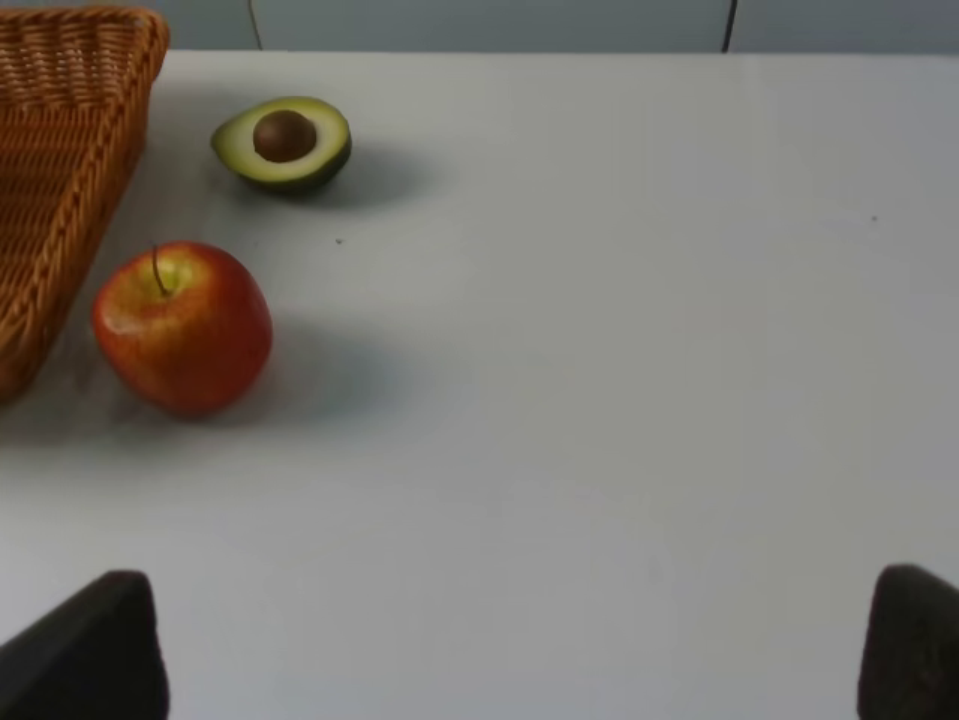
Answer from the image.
<question>Because of the red apple, which side of the frame is the safe lane, left or right?</question>
<answer>Right</answer>
<question>Starting from the centre of the picture, which direction leads toward the avocado, left or right?</question>
<answer>Left</answer>
<question>Would lifting the red apple straight up in the picture leave it on the left side of the image?</question>
<answer>Yes</answer>
